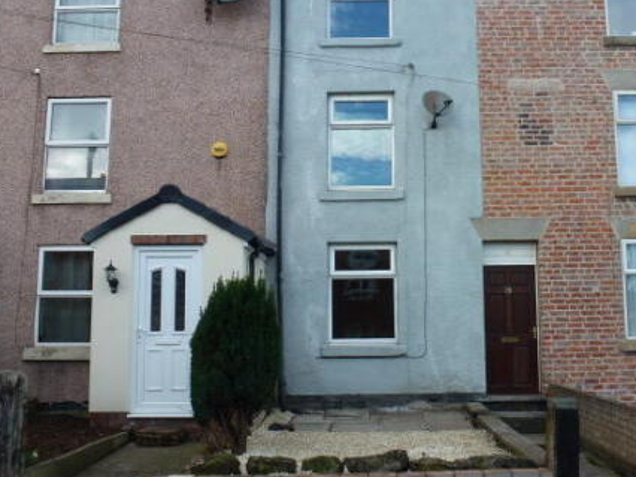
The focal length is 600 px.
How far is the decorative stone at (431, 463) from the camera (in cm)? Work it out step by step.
Opposite edges: (409, 464), (451, 464)
Actual size ≈ 33.9 cm
Size in the image = 451 − 409 = 42 px
Depth = focal length × actual size / size in the image = 600 × 33.9 / 42 = 484.3 cm
